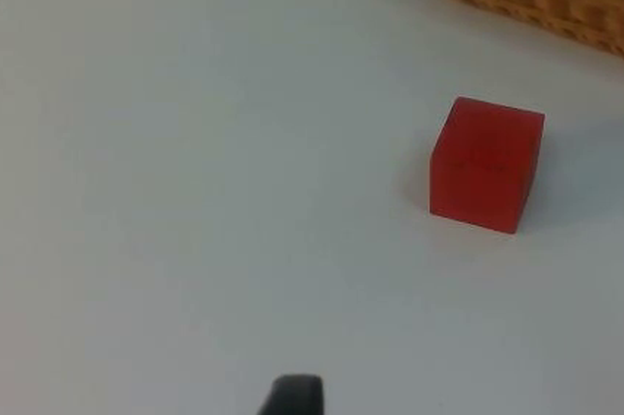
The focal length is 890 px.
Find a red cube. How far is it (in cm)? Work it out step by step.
Location: (482, 164)
Opposite edges: (468, 222), (497, 105)
Apparent span = √((497 - 468)² + (222 - 105)²) = 121 px
Real span ≈ 6.6 cm
Distance = focal length × real span / apparent span = 890 × 6.6 / 121 = 48.5 cm
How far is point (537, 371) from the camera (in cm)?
43.8
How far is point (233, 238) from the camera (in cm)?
50.3
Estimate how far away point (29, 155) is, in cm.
55.6
